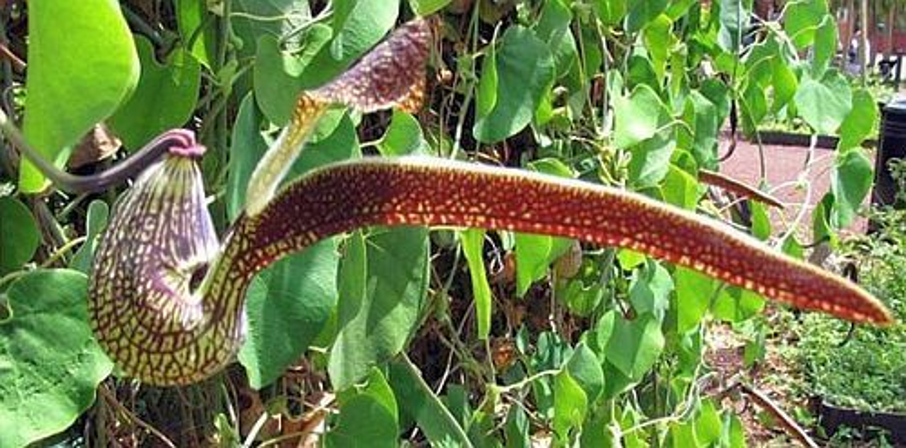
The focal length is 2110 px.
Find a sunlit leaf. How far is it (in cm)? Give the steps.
Pixel: (517, 84)
Edge pixels: (491, 142), (533, 33)
Span in pixels = sqrt((533 - 491)^2 + (142 - 33)^2) = 117 px
True span ≈ 4.3 cm
Distance = focal length * true span / span in pixels = 2110 * 4.3 / 117 = 77.5 cm
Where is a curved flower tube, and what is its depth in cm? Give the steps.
Pixel: (209, 282)
Edge pixels: (100, 243), (872, 298)
Span in pixels = sqrt((872 - 100)^2 + (298 - 243)^2) = 774 px
True span ≈ 16.1 cm
Distance = focal length * true span / span in pixels = 2110 * 16.1 / 774 = 43.9 cm
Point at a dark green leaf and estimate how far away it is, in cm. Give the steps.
Pixel: (377, 301)
Edge pixels: (343, 389), (406, 229)
Span in pixels = sqrt((406 - 343)^2 + (389 - 229)^2) = 172 px
True span ≈ 5.2 cm
Distance = focal length * true span / span in pixels = 2110 * 5.2 / 172 = 63.8 cm
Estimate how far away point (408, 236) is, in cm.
65.1
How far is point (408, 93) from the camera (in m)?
0.447
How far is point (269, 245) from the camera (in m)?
0.439
